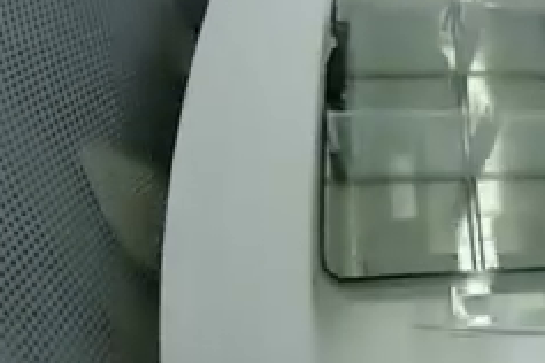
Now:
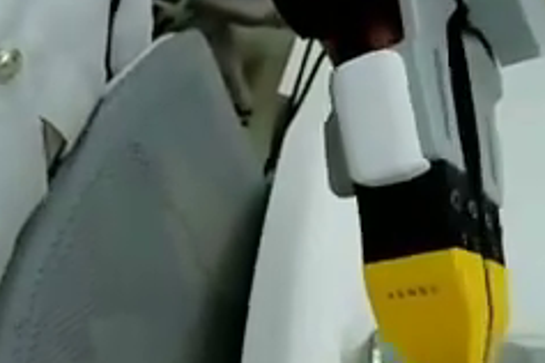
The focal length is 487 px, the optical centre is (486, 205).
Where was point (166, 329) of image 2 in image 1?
[106, 34]
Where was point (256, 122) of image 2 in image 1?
hidden
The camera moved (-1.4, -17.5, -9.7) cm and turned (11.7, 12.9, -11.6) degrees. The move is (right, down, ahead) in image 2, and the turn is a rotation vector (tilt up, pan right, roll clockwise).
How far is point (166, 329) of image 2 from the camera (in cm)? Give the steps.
Same point in image 1: (106, 34)
Lens distortion: too large to triangulate
Depth ~ 25.3 cm
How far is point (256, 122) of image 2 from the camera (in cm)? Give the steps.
Same point in image 1: hidden, so can't triangulate
Depth ~ 121.8 cm
